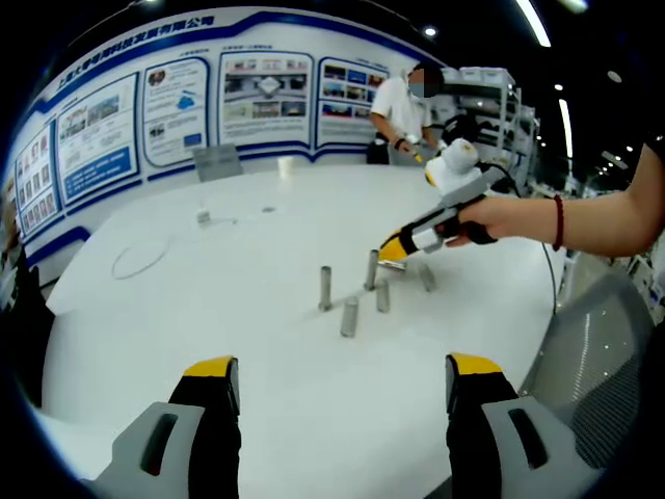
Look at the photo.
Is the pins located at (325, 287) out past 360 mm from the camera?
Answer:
No.
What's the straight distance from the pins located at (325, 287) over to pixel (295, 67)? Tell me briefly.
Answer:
Around 2394 mm.
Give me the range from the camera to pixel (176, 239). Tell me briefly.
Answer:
That's 395 mm.
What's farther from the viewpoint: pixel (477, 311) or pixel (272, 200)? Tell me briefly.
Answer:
pixel (272, 200)
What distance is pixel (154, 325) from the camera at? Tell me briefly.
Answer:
Maybe 201 mm.
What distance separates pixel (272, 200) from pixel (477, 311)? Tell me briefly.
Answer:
Roughly 580 mm in a straight line.
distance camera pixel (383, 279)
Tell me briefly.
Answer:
About 317 mm.
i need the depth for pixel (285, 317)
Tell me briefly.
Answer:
Maybe 245 mm.
